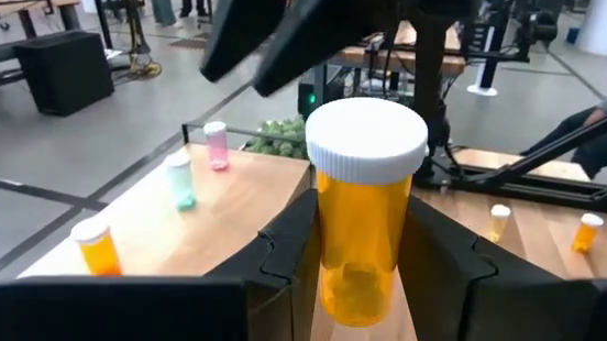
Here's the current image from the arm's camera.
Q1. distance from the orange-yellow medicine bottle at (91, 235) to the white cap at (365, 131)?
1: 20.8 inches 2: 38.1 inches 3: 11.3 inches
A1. 3

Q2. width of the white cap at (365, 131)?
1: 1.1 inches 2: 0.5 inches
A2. 1

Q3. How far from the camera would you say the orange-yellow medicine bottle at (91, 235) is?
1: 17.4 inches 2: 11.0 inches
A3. 2

